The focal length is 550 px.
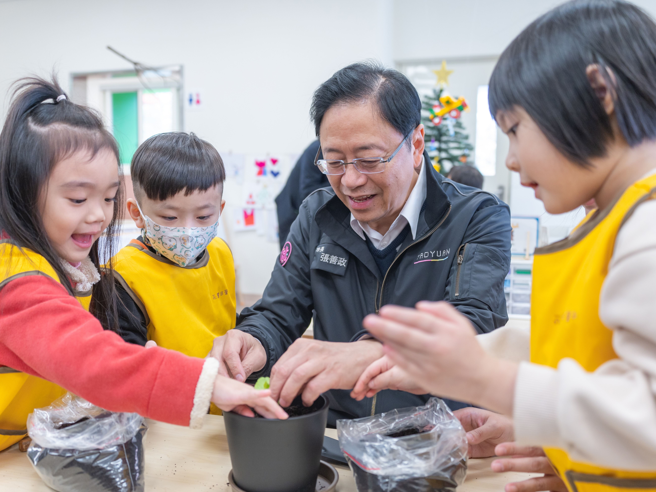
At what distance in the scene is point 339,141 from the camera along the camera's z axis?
131cm

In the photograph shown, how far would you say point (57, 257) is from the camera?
1007mm

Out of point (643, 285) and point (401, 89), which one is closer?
point (643, 285)

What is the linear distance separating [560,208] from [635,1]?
15.6 ft

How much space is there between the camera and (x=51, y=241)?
1023mm

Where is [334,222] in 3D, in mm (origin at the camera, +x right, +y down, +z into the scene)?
(19, -63, 1469)

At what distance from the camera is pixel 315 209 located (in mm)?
1568

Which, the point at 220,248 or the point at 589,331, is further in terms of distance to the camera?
the point at 220,248

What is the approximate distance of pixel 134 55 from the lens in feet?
17.3

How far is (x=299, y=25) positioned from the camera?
4.83 meters

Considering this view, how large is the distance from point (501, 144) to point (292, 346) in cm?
428

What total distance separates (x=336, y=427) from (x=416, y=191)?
0.66 m

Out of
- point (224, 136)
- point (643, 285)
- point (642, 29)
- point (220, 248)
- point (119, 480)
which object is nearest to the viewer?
point (643, 285)

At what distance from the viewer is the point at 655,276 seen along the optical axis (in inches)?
20.4

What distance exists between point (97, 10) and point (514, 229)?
4.54 metres

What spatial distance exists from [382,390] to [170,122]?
4.69m

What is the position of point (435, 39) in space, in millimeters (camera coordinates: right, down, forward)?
(968, -1853, 4921)

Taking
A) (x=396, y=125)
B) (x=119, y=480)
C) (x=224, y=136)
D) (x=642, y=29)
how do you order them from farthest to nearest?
(x=224, y=136) → (x=396, y=125) → (x=119, y=480) → (x=642, y=29)

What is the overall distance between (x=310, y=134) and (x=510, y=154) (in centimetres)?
423

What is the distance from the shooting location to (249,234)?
5.15m

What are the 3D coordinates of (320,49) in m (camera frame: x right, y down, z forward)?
(-0.06, -1.71, 4.77)

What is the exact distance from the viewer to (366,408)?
1.34m

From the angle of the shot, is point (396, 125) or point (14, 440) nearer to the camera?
point (14, 440)
